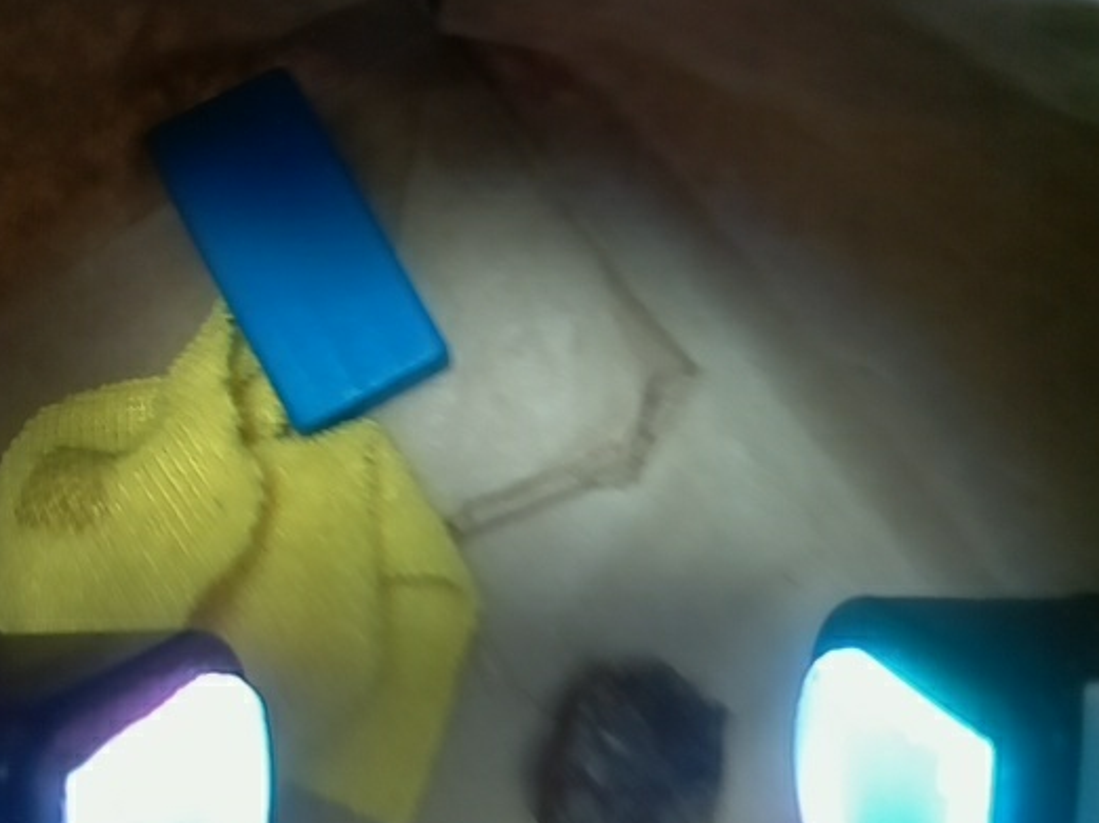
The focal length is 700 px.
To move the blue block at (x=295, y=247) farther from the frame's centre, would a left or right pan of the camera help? right
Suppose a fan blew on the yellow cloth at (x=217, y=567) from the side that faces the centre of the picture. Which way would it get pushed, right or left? left
